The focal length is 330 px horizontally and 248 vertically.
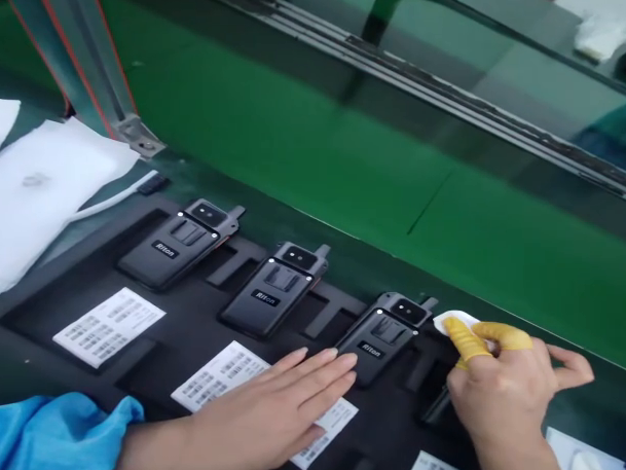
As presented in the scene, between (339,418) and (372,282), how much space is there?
18.5 cm

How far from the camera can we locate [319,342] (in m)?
0.320

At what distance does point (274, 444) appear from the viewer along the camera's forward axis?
0.218 metres

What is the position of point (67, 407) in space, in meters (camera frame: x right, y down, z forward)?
(-0.169, 0.159, 0.213)

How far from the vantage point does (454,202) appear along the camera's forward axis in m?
0.512

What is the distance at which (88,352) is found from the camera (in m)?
0.280

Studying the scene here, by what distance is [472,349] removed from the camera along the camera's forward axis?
256 mm

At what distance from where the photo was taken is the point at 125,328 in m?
0.297

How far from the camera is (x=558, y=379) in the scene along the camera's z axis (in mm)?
237

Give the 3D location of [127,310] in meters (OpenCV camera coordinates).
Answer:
(-0.175, 0.096, 0.306)

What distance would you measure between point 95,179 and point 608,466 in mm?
701

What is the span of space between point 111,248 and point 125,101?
209 mm

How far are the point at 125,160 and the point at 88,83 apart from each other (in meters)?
0.096

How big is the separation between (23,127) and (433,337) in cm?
54.5

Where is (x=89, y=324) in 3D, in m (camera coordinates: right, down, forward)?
(-0.203, 0.110, 0.292)

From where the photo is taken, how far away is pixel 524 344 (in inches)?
9.45

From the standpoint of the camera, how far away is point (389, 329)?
303 millimetres
